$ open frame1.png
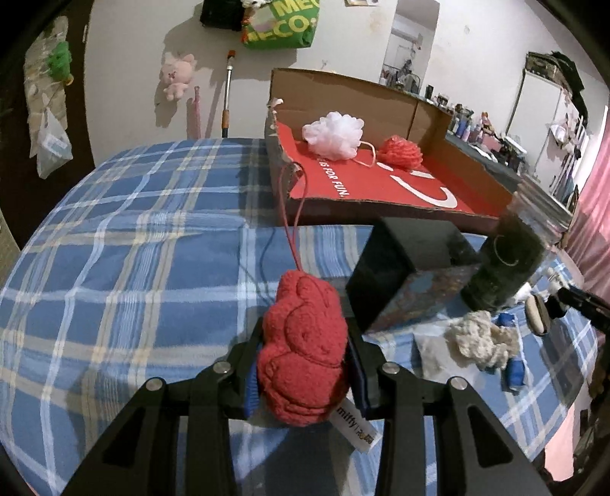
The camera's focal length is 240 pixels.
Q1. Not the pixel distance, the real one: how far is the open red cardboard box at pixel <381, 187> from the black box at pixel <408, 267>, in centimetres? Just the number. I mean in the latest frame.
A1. 22.4

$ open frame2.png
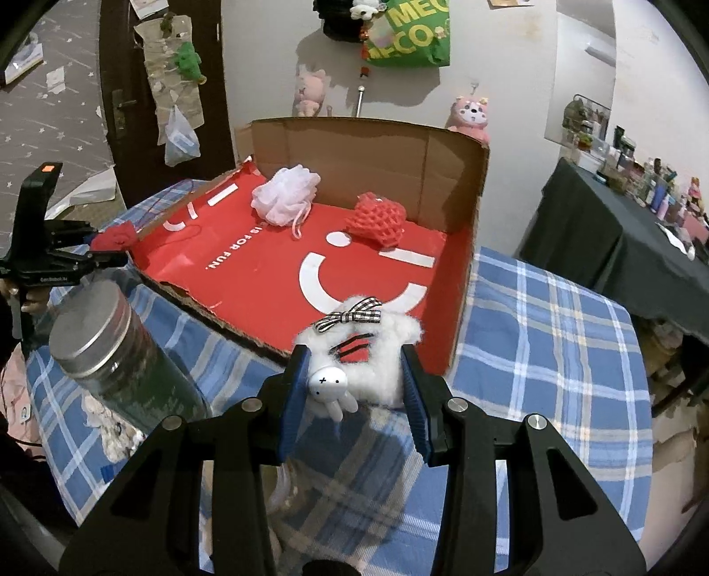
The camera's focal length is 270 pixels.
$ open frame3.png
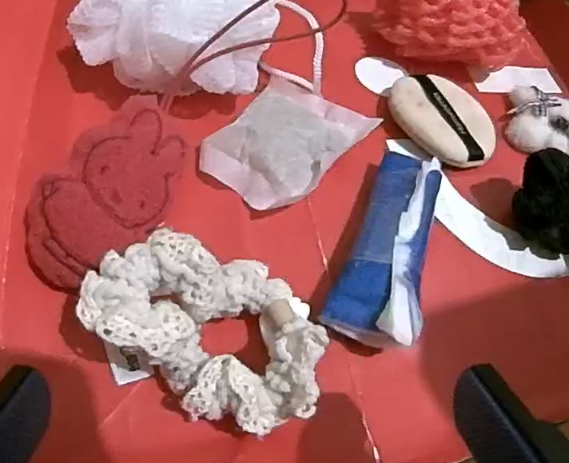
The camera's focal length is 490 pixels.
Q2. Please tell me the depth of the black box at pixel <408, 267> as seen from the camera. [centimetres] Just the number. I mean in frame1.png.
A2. 10.2

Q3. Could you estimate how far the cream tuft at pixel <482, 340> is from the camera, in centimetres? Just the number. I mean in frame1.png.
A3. 12.0

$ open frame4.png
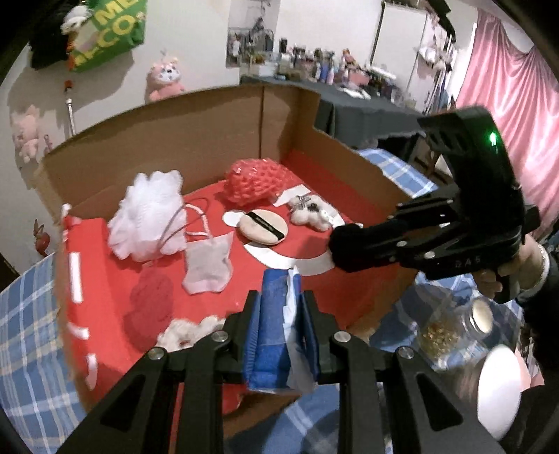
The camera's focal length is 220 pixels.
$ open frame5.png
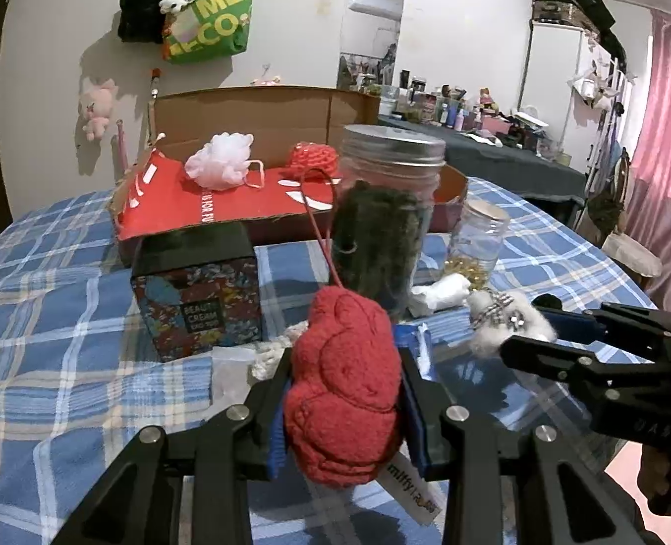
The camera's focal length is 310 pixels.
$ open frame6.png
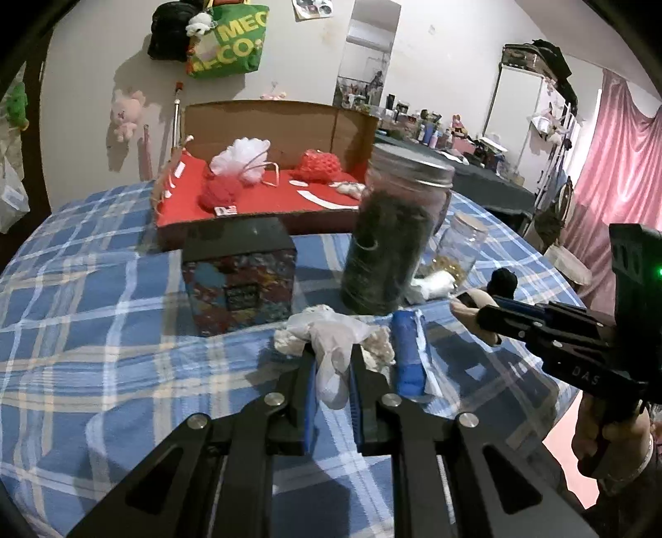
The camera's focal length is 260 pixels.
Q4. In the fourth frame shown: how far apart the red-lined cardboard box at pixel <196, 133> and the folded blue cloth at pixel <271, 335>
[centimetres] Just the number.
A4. 23.4

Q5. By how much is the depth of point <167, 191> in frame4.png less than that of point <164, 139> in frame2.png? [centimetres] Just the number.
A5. 84.3

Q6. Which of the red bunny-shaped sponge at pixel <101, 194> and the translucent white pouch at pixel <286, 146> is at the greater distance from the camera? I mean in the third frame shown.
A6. translucent white pouch

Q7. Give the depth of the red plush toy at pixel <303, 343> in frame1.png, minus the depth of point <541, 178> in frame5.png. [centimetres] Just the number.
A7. -99.9

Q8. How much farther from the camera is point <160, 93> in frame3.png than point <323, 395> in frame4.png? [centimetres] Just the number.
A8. 6.1

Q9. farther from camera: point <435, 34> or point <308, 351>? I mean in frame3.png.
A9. point <435, 34>

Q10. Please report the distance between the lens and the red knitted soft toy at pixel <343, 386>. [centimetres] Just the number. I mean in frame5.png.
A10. 8.3

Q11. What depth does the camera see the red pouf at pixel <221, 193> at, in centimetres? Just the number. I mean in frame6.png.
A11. 27.9

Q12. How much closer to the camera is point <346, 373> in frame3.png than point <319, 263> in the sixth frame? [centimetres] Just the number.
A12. 8.5

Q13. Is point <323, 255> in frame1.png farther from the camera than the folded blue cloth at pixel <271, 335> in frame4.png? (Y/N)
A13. Y

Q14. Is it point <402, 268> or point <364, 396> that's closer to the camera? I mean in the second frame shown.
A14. point <364, 396>

